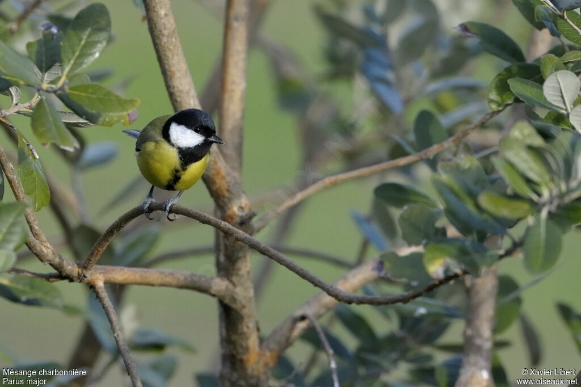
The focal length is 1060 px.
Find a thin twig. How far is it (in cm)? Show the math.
Location: (264, 252)
Edge pixels: (113, 223), (511, 252)
Size in pixels = √((511 − 113)² + (252 − 223)²) = 399 px
True size ≈ 29.2 cm
Depth = focal length × true size / size in pixels = 1060 × 29.2 / 399 = 77.6 cm
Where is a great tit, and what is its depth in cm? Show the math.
Location: (174, 152)
Edge pixels: (144, 212), (197, 110)
Size in pixels = √((197 − 144)² + (212 − 110)²) = 115 px
True size ≈ 10.7 cm
Depth = focal length × true size / size in pixels = 1060 × 10.7 / 115 = 98.6 cm
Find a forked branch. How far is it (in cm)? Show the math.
Location: (369, 171)
Edge pixels: (255, 223), (500, 112)
Size in pixels = √((500 − 255)² + (223 − 112)²) = 269 px
True size ≈ 22.6 cm
Depth = focal length × true size / size in pixels = 1060 × 22.6 / 269 = 89.1 cm
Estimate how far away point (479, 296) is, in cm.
93.8
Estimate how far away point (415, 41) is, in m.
1.141
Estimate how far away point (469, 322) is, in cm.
93.5
